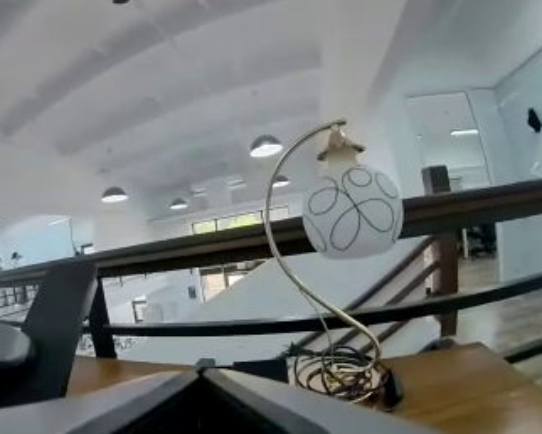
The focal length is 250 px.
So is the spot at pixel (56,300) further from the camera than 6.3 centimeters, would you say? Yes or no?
yes

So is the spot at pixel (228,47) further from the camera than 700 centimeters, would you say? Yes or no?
no

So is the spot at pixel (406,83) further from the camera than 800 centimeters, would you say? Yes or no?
no

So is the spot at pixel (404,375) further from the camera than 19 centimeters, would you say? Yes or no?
yes

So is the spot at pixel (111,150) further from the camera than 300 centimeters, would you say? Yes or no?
yes

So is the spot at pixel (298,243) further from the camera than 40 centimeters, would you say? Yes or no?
yes

